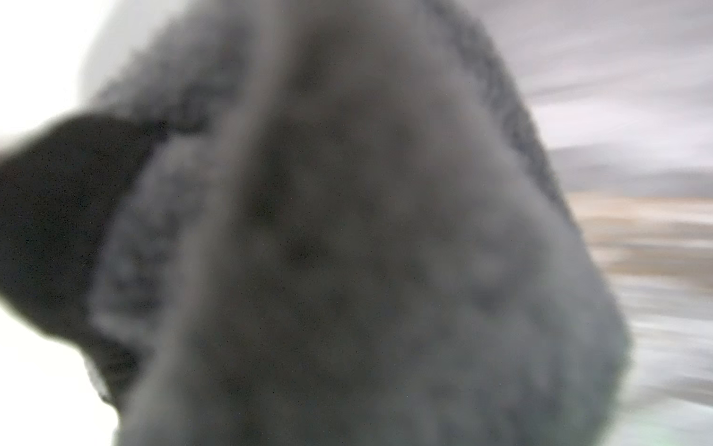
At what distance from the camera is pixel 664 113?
0.243 feet

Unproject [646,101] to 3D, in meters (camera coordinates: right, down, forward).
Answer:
(0.061, -0.024, 0.074)

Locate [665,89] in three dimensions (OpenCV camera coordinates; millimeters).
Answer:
(63, -26, 72)

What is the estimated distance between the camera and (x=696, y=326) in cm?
10.2

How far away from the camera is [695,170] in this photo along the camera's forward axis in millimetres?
78

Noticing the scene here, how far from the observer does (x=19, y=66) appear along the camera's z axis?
6.3cm

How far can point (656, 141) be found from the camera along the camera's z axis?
77mm

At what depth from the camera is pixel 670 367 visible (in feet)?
0.372

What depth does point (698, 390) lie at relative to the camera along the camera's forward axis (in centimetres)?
12.0

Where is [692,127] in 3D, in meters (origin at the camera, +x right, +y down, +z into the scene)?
(0.070, -0.019, 0.074)

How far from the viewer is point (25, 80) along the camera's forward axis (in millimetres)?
64

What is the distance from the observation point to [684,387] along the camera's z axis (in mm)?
119
